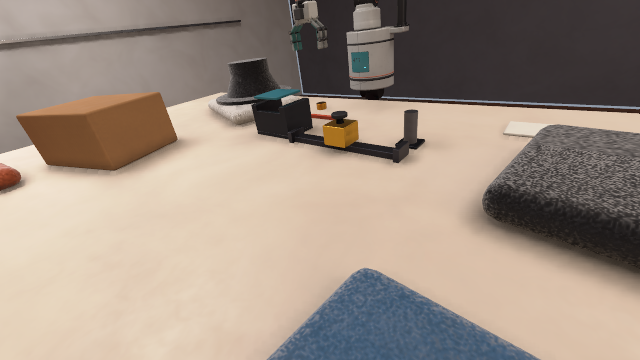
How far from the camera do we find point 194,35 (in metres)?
3.660

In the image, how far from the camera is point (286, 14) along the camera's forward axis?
186.24 inches

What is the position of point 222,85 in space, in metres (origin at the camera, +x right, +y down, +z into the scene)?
(-1.430, -1.386, 4.112)

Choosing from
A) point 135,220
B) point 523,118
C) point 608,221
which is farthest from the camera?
point 523,118

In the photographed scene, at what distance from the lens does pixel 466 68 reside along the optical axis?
359.1 cm

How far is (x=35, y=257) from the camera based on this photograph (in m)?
0.515

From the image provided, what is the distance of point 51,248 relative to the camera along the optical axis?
21.03 inches

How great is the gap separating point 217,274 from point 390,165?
43.8 cm

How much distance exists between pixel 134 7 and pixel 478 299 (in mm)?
4118

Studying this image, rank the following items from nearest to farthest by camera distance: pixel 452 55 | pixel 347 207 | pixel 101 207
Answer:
pixel 347 207
pixel 101 207
pixel 452 55

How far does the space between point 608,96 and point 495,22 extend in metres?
1.391

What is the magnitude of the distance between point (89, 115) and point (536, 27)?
13.103 feet

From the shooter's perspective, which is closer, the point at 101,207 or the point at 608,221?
the point at 608,221

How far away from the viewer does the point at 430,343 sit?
246 mm

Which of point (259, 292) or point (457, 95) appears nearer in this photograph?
point (259, 292)

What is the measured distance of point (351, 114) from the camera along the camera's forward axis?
1.072 m

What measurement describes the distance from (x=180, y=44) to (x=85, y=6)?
94.7 cm

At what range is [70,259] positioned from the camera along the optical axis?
0.497m

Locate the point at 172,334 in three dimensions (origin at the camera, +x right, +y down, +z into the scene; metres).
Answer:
(-0.180, 0.188, 0.342)

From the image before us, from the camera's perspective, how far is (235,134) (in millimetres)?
1030

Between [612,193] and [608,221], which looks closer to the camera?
[608,221]

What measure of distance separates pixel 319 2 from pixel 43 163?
4.520 meters

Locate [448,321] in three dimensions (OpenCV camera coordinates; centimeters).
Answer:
(12.0, 13.2, 26.2)
